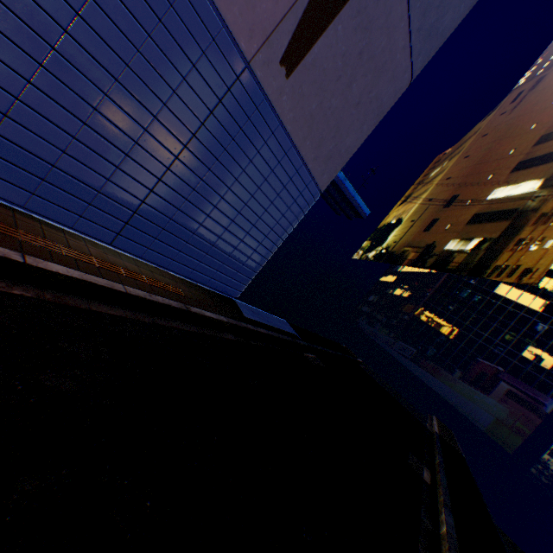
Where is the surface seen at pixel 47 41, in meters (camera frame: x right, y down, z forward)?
(-2.99, -3.09, 3.62)

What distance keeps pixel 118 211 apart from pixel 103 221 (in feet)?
1.12

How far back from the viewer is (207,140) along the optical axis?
569 cm

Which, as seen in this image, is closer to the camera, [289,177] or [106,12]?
[106,12]

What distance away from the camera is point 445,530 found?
5.28 meters

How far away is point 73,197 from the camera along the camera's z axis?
4770 mm

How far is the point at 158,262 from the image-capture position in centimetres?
657

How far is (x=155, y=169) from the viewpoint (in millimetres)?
5367

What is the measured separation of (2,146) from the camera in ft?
12.8

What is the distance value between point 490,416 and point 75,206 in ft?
347

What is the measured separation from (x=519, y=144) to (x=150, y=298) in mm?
39615

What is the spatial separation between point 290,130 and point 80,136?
4.50m

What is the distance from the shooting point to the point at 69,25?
366cm

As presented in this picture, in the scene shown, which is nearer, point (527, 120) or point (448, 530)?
point (448, 530)

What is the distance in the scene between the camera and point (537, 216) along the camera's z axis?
20.5m

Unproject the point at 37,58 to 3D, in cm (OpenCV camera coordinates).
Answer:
(-315, -288, 365)

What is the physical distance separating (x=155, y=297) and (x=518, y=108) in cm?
4995

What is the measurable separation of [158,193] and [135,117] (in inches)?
54.2

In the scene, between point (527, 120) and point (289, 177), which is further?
point (527, 120)

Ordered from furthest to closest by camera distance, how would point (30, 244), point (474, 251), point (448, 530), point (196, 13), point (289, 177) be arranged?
point (474, 251), point (289, 177), point (448, 530), point (196, 13), point (30, 244)

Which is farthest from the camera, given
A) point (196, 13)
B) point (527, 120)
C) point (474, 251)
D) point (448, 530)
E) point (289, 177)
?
point (527, 120)

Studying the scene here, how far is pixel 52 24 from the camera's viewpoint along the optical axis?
3.57 m

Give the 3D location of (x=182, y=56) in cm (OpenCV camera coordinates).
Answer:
(-157, -368, 463)
